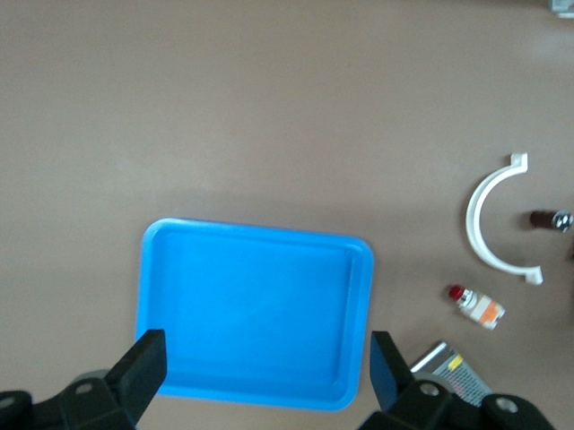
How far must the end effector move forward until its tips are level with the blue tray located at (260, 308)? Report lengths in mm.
359mm
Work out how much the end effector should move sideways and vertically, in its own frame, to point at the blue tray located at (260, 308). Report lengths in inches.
1.4in left / 4.2in down
